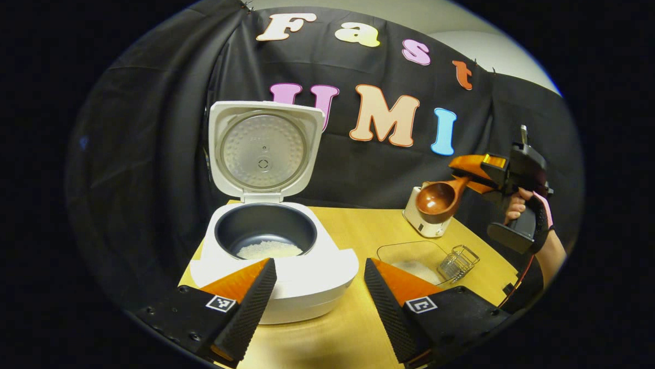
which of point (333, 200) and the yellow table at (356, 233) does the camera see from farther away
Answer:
Point (333, 200) is more distant.
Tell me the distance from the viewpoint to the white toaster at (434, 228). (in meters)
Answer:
Somewhere near 0.560m.
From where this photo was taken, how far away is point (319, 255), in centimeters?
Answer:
Point (319, 255) sits about 21.4cm away.
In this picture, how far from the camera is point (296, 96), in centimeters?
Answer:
Roughly 64.8cm.
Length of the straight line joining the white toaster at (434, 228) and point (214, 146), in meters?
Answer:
Straight line: 0.741m.
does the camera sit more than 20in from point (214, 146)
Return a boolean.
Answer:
false
